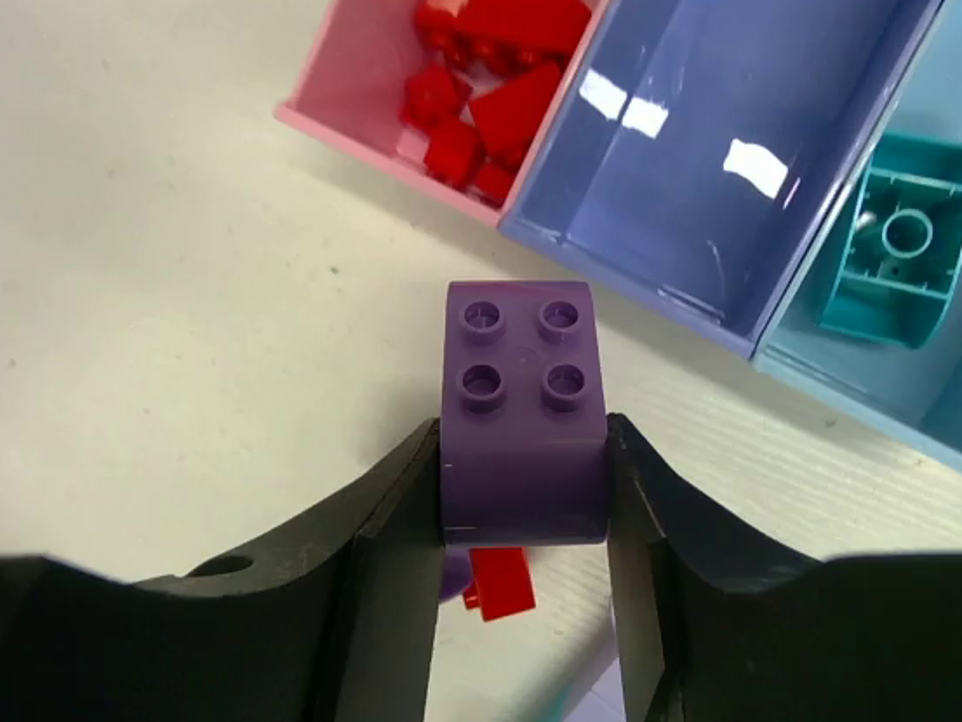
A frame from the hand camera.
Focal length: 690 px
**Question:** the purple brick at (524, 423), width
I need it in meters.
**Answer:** Probably around 0.03 m.

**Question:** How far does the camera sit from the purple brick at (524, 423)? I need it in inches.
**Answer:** Somewhere near 5 in.

